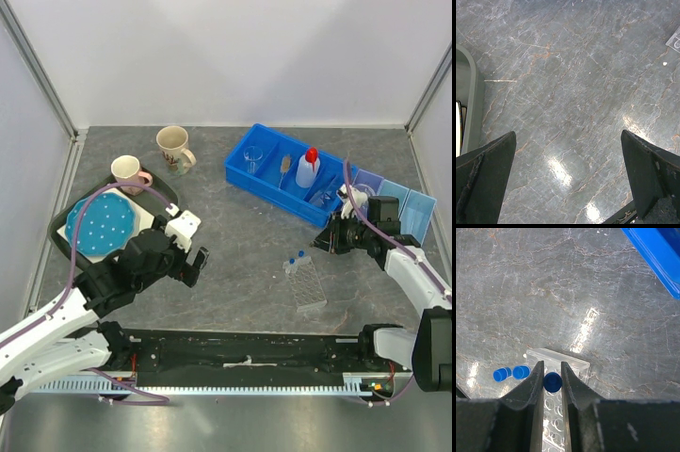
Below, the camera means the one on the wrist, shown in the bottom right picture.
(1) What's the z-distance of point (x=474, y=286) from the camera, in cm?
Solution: 33 centimeters.
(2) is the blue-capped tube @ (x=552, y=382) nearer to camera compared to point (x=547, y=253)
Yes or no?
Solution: Yes.
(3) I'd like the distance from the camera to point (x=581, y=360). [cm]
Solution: 23 centimeters.
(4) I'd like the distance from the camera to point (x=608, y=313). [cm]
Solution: 22 centimeters.
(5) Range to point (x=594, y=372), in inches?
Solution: 9 inches.
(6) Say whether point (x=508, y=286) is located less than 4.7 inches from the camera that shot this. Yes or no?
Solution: No.
